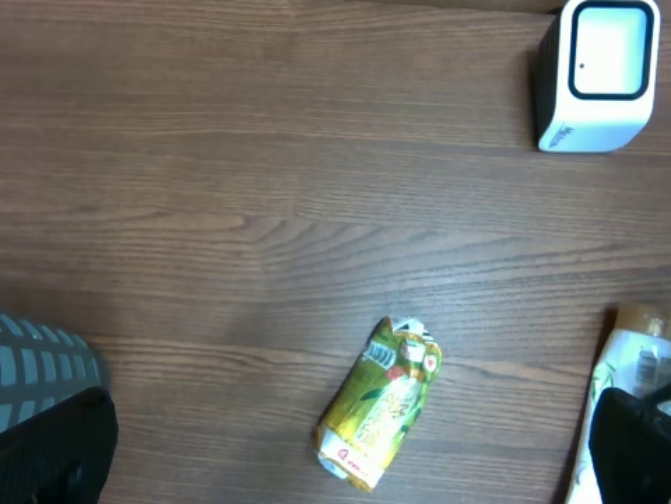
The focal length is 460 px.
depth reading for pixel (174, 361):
41 centimeters.
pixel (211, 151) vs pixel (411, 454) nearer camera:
Pixel (411, 454).
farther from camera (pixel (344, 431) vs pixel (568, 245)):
Pixel (568, 245).
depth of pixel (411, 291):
43 centimeters.
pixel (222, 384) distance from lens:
41 centimeters.
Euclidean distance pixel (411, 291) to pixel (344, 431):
14 centimeters.
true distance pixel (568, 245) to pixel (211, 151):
36 centimeters.
